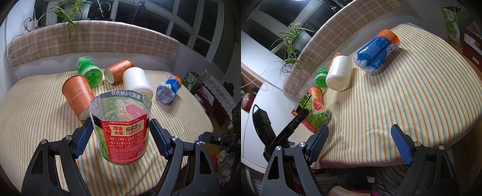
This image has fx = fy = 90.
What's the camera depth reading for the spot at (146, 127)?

93 millimetres

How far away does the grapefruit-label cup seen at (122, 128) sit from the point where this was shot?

80 millimetres

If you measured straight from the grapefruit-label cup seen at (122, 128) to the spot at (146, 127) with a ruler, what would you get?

30 millimetres

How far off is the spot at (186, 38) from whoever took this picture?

1220 millimetres

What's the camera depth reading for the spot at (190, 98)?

334 millimetres

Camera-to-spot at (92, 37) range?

296 millimetres

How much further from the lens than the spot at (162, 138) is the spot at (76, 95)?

93 millimetres

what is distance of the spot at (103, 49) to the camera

345 millimetres

